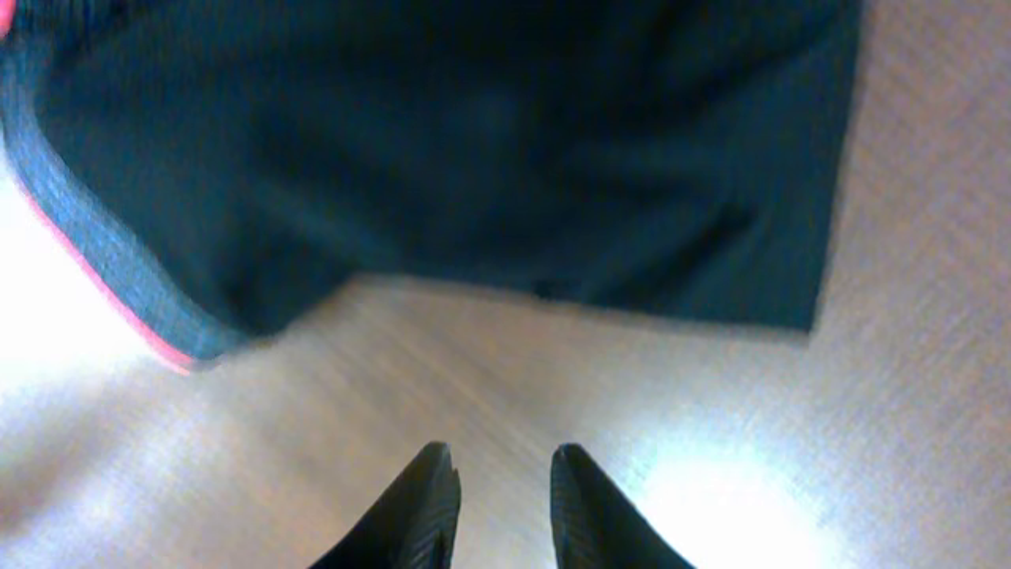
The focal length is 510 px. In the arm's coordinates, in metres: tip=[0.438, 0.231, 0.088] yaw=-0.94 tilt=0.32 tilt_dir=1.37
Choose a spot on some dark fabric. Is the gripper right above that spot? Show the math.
Dark fabric: pixel (574, 150)
Where the gripper would land: (559, 330)
Offset right in the image ≈ 0.004 m
Offset up in the image ≈ 0.063 m
Image right, in the arm's axes = (cos(yaw), sin(yaw)) = (cos(-0.94), sin(-0.94)) = (0.590, -0.808)
Image up, in the arm's axes = (-sin(yaw), cos(yaw)) = (0.808, 0.590)
Move = offset right × image right + offset up × image up = 0.004 × (0.590, -0.808) + 0.063 × (0.808, 0.590) = (0.053, 0.034) m
Target = tip + move = (0.438, 0.231) + (0.053, 0.034) = (0.491, 0.265) m
Length of the move = √(0.053² + 0.034²) = 0.063 m
Lined up (within 0.02 m)? 0.063 ≥ 0.02, so no
